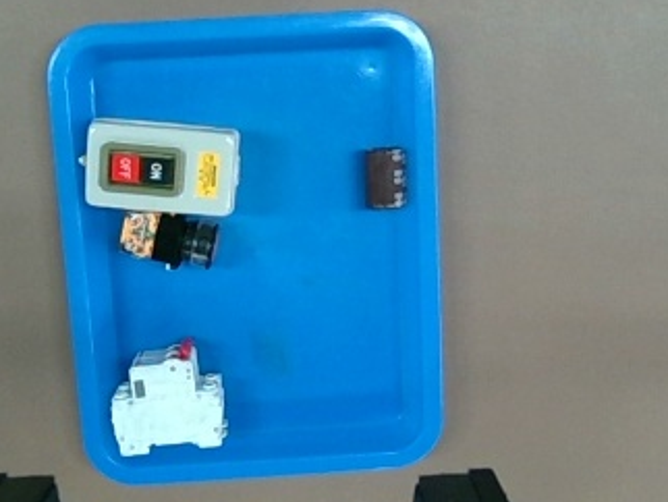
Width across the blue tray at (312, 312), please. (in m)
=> 0.261 m.
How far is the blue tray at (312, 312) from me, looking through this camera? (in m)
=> 0.605 m.
